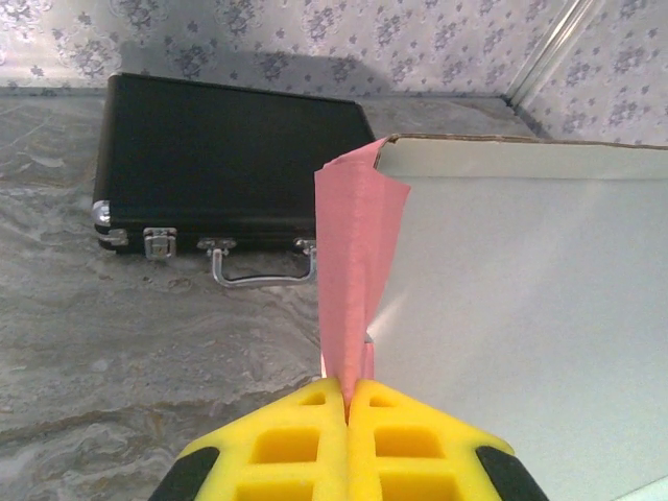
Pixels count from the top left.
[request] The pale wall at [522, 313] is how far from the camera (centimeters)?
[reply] 13.0 centimeters from the camera.
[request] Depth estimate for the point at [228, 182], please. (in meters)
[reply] It's 0.388 meters away.
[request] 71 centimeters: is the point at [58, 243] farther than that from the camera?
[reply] No.
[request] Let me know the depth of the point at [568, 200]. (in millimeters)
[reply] It's about 129 millimeters away.
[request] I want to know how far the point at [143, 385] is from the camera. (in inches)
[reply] Its depth is about 12.7 inches.
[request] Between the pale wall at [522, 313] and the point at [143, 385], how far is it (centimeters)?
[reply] About 30.0 centimeters.
